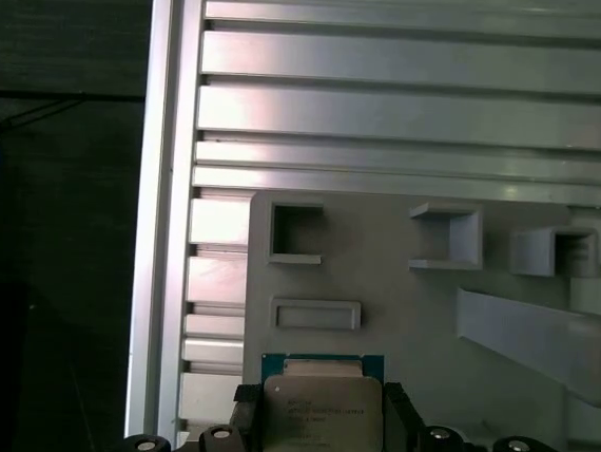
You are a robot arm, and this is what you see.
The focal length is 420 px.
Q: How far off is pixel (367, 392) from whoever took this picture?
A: 14.6 cm from the camera.
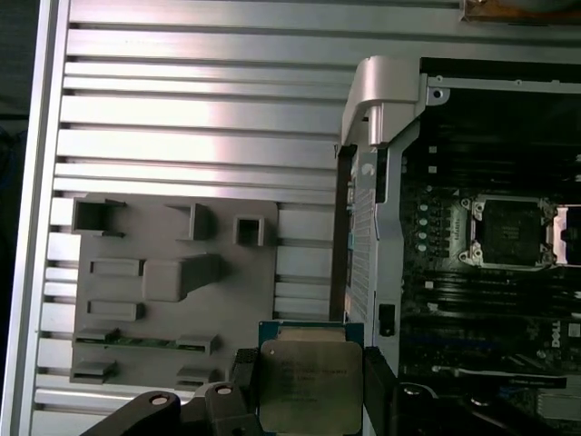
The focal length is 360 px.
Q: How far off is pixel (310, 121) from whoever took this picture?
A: 40.4 cm from the camera.
